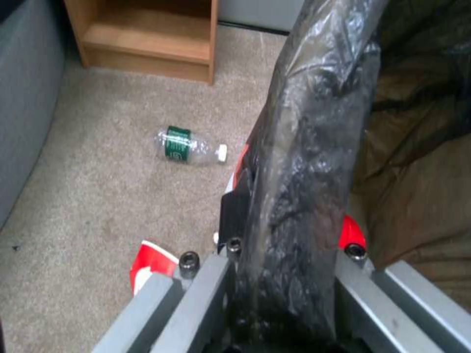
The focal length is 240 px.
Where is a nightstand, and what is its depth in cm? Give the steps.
Location: (147, 44)
Edge pixels: (76, 42), (216, 42)
Size in pixels = 216 - 76 = 140 px
True size ≈ 38.5 cm
Distance from the camera = focal length × true size / size in pixels = 240 × 38.5 / 140 = 66.0 cm
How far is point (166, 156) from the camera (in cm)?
59.8
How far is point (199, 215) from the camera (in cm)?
53.9
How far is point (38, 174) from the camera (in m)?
0.53
